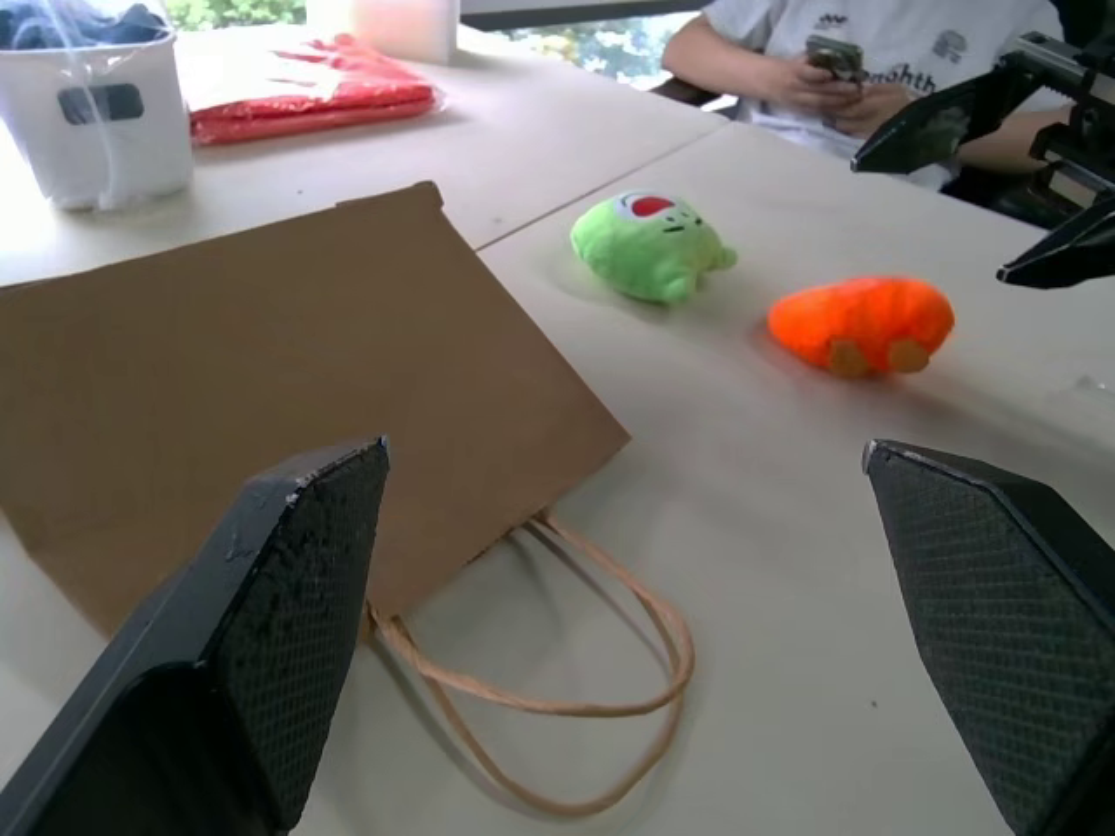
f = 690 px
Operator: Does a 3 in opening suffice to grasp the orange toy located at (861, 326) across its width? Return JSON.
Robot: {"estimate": true}
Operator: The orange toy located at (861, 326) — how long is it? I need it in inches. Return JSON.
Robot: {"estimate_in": 3.7}
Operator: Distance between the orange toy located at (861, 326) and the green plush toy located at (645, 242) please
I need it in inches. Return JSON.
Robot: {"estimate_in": 5.0}
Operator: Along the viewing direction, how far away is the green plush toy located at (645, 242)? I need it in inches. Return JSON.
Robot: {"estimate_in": 15.7}
